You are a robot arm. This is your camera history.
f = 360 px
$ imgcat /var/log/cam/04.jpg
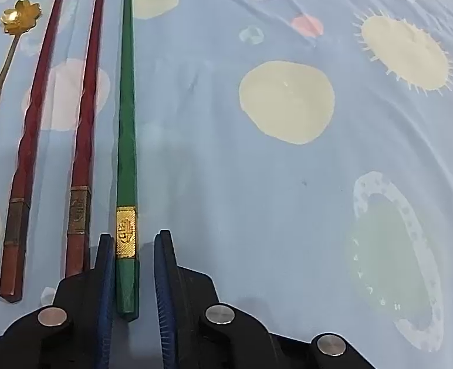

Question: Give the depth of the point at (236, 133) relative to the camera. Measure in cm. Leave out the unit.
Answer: 15.2

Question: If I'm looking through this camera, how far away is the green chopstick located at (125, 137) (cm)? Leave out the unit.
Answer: 14.6

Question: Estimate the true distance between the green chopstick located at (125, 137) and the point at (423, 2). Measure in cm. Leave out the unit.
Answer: 24.0

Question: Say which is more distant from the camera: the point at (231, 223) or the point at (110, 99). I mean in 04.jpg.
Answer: point at (110, 99)

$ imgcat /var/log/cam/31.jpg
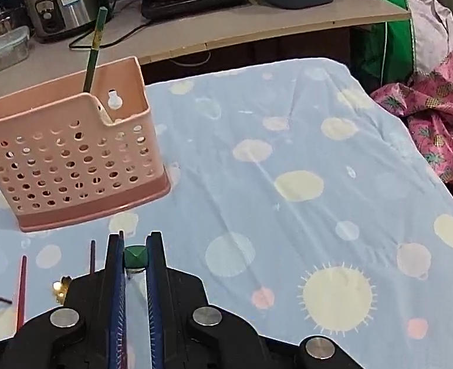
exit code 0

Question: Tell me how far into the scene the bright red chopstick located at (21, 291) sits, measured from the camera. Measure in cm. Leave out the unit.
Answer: 31.3

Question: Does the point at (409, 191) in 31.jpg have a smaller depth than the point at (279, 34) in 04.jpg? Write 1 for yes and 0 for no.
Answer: 0

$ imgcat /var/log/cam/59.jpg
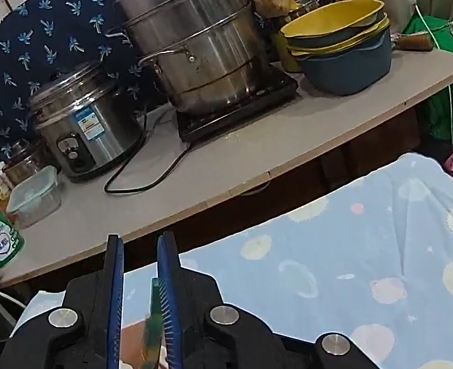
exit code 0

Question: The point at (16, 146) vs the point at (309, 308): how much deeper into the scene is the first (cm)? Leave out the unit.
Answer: 63.8

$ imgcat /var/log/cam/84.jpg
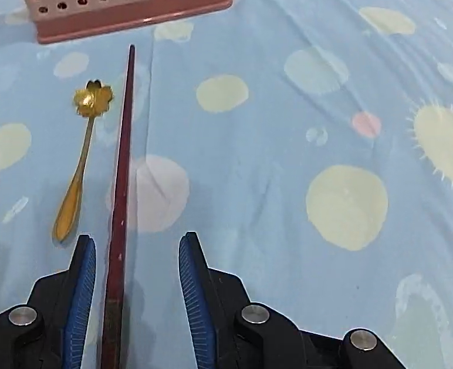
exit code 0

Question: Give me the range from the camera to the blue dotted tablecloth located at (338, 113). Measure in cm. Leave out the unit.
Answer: 21.8

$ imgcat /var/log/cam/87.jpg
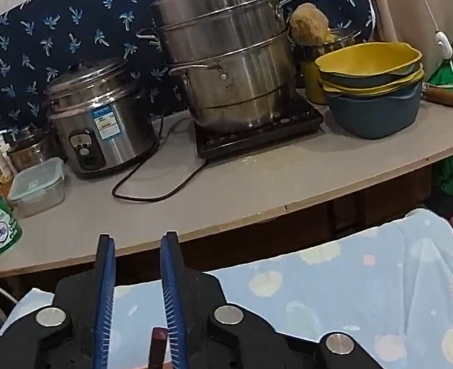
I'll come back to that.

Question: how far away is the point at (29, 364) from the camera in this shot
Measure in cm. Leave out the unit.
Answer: 5.7

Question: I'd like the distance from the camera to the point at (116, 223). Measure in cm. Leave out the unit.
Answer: 67.1

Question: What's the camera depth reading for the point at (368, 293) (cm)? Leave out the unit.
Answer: 42.1

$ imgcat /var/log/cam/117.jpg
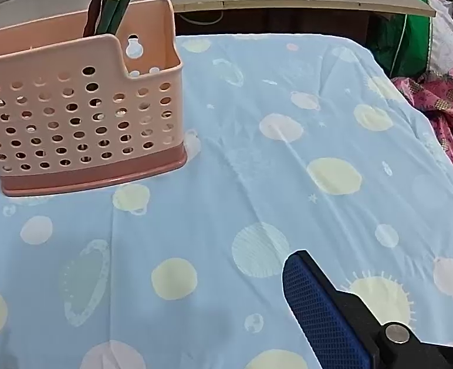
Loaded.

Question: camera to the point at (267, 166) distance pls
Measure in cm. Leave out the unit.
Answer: 35.0

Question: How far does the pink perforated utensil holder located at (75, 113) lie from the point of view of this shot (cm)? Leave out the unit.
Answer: 26.4

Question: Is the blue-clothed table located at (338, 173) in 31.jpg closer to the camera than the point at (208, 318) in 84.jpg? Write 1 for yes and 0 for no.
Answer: 0

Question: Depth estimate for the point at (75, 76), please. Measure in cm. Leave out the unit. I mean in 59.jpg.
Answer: 79.5

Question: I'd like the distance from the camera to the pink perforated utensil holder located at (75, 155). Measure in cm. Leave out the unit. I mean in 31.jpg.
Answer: 33.5

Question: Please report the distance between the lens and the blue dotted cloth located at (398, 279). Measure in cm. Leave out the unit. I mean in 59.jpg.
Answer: 35.5

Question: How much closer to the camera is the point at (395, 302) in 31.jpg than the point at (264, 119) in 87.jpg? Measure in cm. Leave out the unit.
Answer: 49.6

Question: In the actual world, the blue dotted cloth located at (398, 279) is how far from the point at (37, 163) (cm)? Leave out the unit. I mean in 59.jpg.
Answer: 100.1

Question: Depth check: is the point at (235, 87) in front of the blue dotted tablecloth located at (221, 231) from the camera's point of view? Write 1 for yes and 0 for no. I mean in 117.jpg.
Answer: 0

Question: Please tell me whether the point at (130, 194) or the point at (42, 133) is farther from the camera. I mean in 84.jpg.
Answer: point at (42, 133)

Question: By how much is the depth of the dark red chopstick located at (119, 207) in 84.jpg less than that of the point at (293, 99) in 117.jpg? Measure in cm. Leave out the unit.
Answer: 24.2

